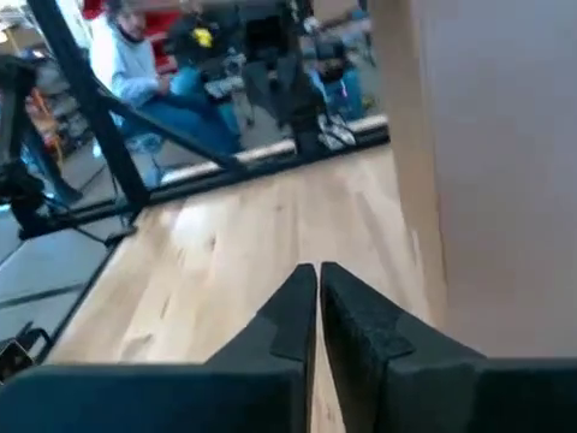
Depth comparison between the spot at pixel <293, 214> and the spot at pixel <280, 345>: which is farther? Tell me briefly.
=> The spot at pixel <293, 214> is more distant.
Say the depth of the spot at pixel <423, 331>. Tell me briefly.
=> I'd say 68 mm.
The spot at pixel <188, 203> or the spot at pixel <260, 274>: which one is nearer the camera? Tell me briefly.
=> Looks like the spot at pixel <260, 274>.
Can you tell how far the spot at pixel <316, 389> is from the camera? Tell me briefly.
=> Maybe 306 mm.
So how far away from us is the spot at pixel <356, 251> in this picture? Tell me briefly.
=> Looks like 450 mm.
